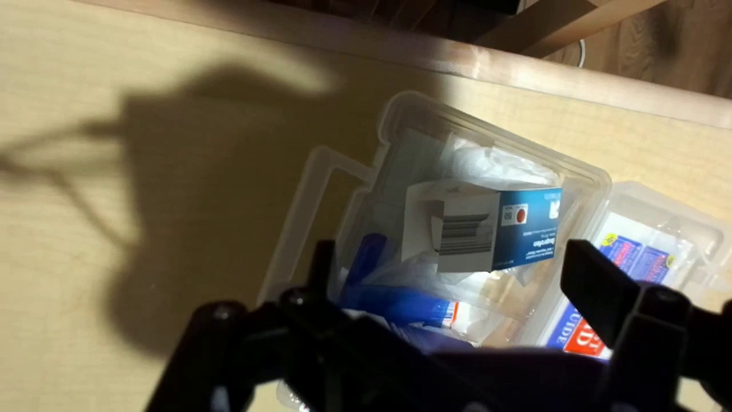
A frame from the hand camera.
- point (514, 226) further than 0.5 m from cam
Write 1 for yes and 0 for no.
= 0
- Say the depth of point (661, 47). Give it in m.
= 1.191
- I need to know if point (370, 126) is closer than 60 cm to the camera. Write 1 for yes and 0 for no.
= 1
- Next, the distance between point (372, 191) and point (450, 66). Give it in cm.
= 11.3
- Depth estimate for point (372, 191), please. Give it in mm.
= 333
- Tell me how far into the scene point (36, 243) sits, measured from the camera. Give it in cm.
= 32.0
